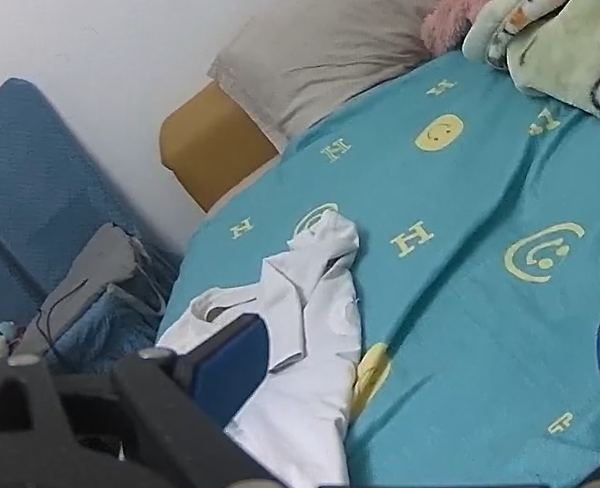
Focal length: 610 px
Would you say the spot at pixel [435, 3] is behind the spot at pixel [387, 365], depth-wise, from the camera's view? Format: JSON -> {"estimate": true}
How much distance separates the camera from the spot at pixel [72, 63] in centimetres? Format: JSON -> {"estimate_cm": 135.5}
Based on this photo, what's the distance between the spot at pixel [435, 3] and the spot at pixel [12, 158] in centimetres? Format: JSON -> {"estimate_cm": 110.2}
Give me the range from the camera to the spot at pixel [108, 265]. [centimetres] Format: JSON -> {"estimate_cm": 130.3}
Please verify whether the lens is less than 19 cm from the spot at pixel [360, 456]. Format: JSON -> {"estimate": false}
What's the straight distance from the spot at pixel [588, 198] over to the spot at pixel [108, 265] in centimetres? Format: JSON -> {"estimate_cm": 106.6}
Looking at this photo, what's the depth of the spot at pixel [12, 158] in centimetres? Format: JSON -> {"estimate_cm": 143.3}
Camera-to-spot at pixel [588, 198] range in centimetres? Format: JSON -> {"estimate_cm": 48.8}
